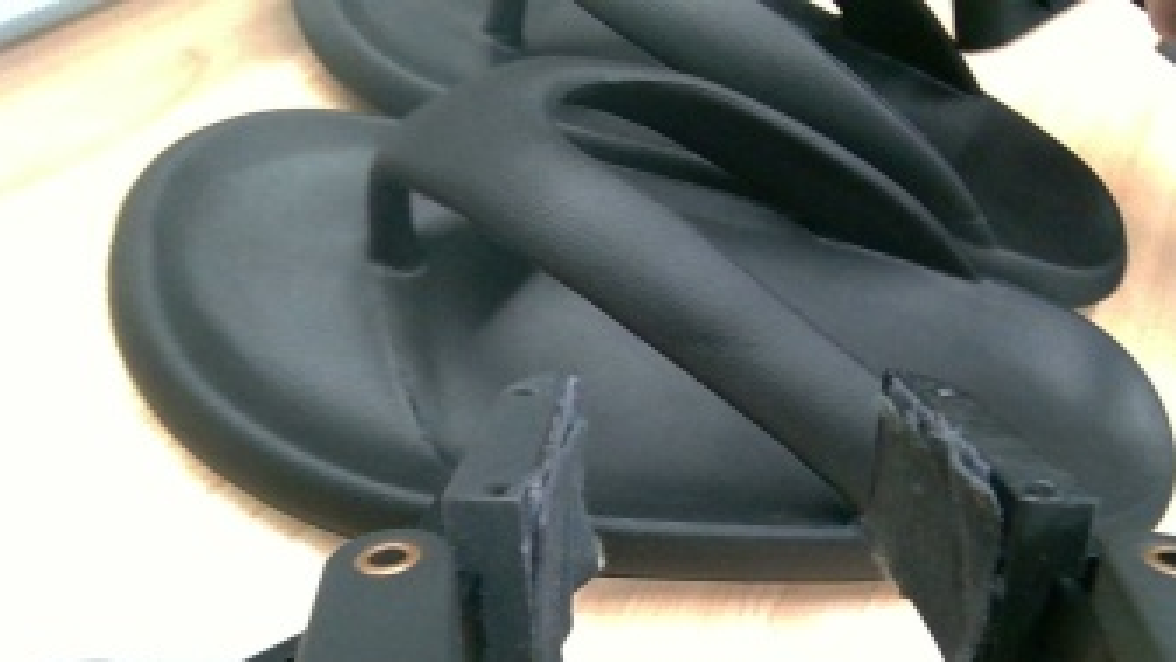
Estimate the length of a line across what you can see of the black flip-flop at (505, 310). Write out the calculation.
Physical size ≈ 27.7 cm
Opposite edges: (114, 284), (1120, 351)
Apparent size = √((1120 - 114)² + (351 - 284)²) = 1008 px
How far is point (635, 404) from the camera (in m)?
0.176
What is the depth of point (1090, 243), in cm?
28.1
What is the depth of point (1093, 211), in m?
0.291
